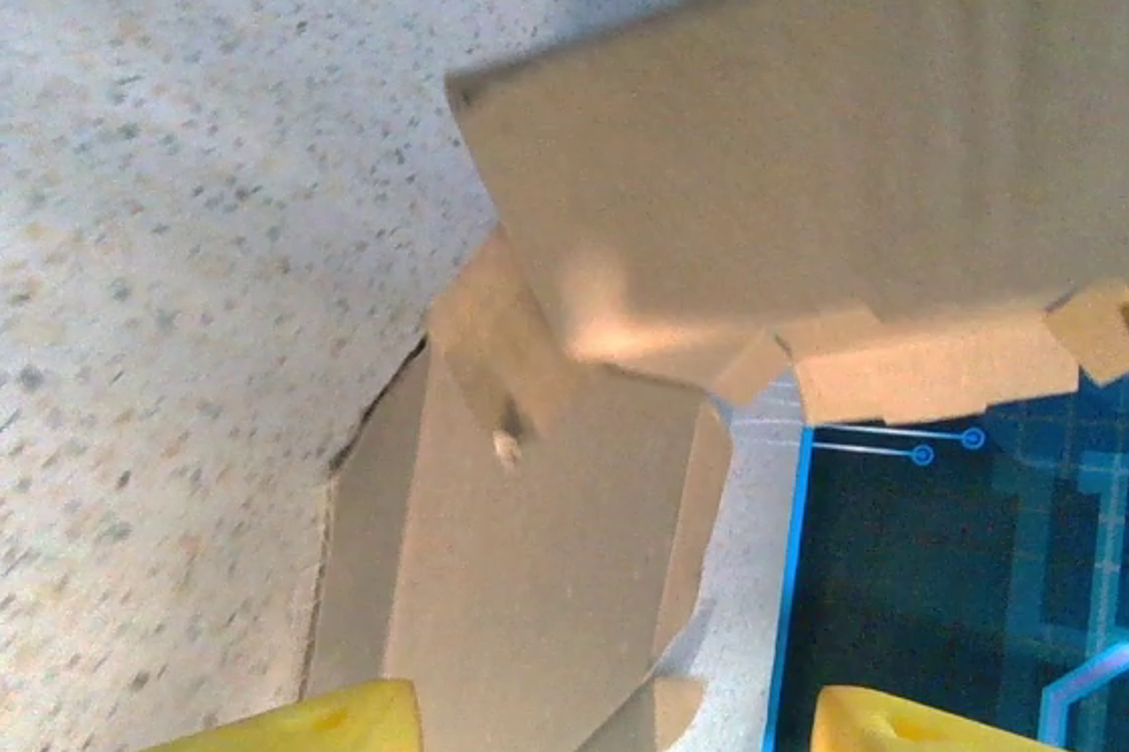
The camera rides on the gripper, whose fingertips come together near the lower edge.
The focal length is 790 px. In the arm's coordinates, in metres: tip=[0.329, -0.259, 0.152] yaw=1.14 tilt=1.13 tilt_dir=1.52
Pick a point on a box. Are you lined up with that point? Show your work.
Box: pixel (548, 583)
Where the gripper would land if lowered vertically: (9, 563)
Gap right in the image ≈ 0.196 m
Gap up in the image ≈ -0.060 m
Image right, in the arm's axes = (cos(yaw), sin(yaw)) = (cos(1.14), sin(1.14)) = (0.418, 0.909)
Image up, in the arm's axes = (-sin(yaw), cos(yaw)) = (-0.909, 0.418)
Move = gap right * image right + gap up * image up = 0.196 * (0.418, 0.909) + (-0.060) * (-0.909, 0.418) = (0.136, 0.153) m
New position = tip + move = (0.329, -0.259) + (0.136, 0.153) = (0.465, -0.106) m
Distance to move = sqrt(0.136^2 + 0.153^2) = 0.205 m
Lined up (within 0.02 m)? 0.205 >= 0.02, so no
